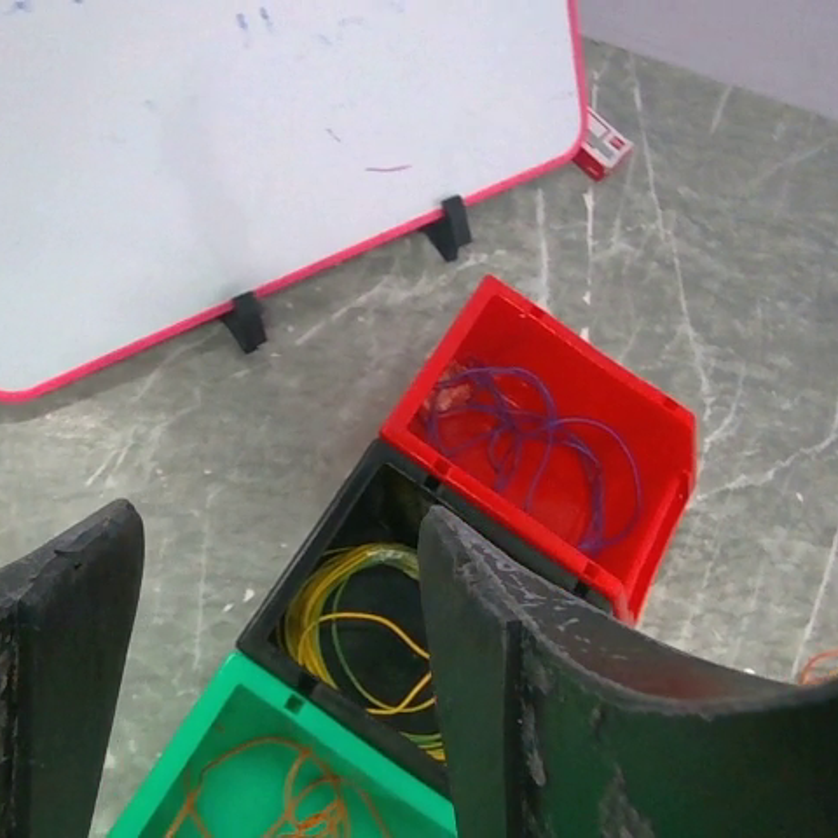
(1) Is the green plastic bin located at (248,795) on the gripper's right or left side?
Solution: Should be left.
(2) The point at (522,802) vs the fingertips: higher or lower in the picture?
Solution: In the picture, the point at (522,802) appears lower than the fingertips.
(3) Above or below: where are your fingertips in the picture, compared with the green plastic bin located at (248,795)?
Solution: In the picture, the fingertips are above the green plastic bin located at (248,795).
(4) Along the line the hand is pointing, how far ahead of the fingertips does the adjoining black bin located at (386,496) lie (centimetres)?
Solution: 13.9 centimetres from the fingertips.
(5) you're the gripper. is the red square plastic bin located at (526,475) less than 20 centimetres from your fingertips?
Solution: no
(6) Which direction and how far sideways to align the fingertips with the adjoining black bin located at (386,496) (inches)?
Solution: Should be 1.7 inches right.
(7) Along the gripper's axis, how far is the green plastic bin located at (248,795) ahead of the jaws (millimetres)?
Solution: 11 millimetres forward.
